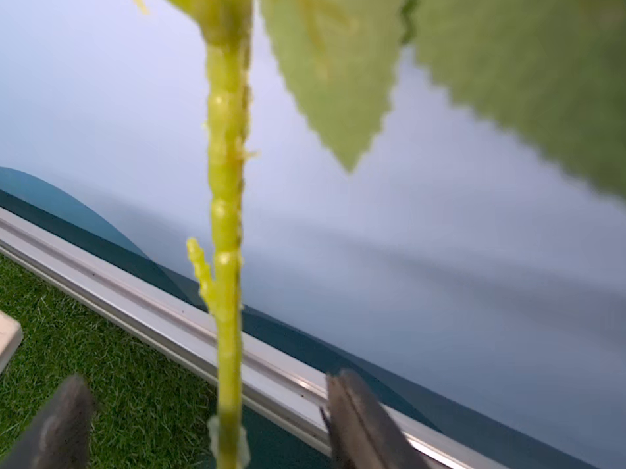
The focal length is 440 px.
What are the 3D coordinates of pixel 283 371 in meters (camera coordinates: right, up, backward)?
(-0.024, -0.086, -0.329)

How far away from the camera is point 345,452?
0.321 ft

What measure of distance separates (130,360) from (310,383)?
179 mm

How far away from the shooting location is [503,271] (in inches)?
9.56

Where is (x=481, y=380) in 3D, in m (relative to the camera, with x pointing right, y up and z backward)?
(0.088, -0.073, -0.296)

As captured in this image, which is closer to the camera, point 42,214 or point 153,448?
point 153,448

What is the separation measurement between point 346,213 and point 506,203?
78 mm

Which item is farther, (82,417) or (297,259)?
(297,259)

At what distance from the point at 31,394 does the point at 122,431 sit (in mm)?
100

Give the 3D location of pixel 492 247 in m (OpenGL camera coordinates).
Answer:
(0.079, -0.003, -0.237)

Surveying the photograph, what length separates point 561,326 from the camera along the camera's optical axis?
24.9cm

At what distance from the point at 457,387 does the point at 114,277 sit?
0.261 metres

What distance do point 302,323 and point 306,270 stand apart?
0.177 ft

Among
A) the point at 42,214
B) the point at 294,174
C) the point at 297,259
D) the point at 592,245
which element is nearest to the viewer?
the point at 592,245

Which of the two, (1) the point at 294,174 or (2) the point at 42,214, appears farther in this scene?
(2) the point at 42,214

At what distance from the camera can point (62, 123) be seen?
0.345 m

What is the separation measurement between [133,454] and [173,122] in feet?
0.797

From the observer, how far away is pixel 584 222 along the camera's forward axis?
0.210 m

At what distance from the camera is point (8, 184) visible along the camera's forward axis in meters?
0.462

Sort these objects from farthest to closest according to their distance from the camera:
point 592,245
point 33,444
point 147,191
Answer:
point 147,191, point 592,245, point 33,444

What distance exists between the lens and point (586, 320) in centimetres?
24.1

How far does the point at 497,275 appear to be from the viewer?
246 millimetres

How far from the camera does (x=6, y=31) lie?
300mm
